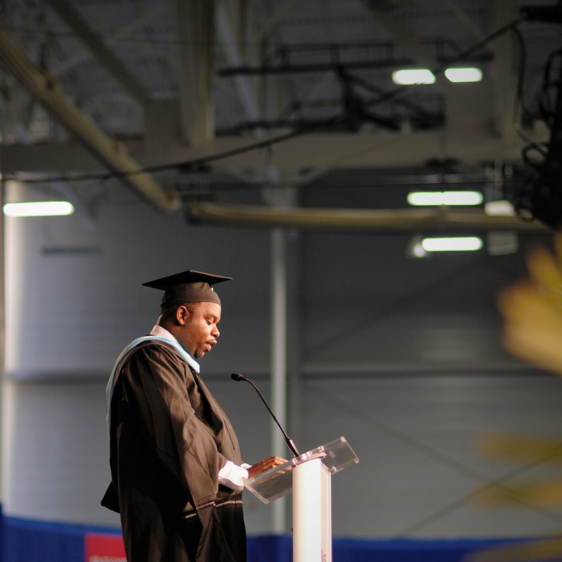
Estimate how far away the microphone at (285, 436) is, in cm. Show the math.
Opposite edges: (234, 372), (299, 455)
True size across the line of sight ≈ 27.9 cm
Size in the image = √((299 - 234)² + (455 - 372)²) = 105 px
Focal length ≈ 2190 px
Depth = focal length × true size / size in the image = 2190 × 27.9 / 105 = 581.9 cm
